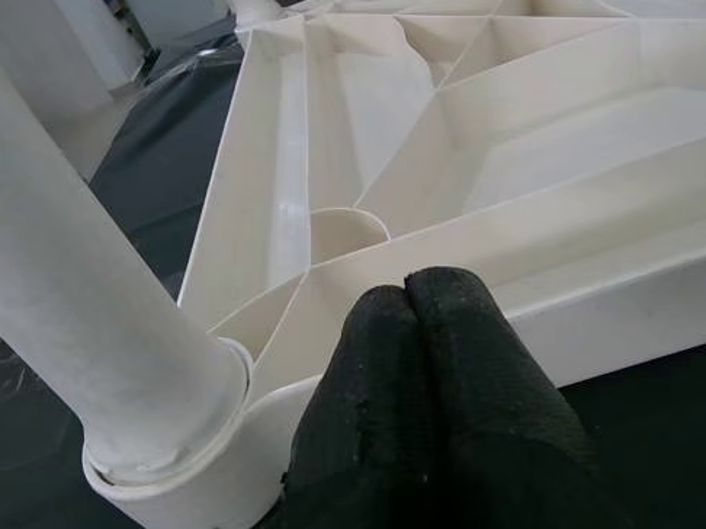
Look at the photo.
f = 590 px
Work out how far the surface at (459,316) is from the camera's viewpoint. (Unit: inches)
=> It's about 3.0 inches away.
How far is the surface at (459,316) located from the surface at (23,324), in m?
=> Looks like 0.105 meters.
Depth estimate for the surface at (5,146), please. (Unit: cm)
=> That's 12.4 centimeters.
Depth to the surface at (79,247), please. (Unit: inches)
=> The camera is 5.3 inches from the surface at (79,247).
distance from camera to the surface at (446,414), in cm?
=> It's 6.7 centimeters away.
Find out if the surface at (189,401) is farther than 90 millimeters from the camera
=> Yes
